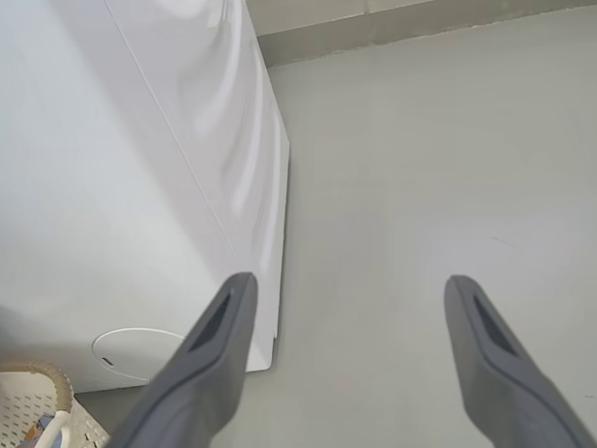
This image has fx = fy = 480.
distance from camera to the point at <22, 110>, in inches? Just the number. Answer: 11.4
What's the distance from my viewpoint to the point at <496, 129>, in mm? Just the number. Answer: 740
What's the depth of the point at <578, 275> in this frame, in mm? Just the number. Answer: 514
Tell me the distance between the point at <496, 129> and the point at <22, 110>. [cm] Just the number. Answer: 65.8
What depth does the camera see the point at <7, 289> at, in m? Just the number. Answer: 0.405
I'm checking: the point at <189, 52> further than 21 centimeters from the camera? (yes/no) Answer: yes
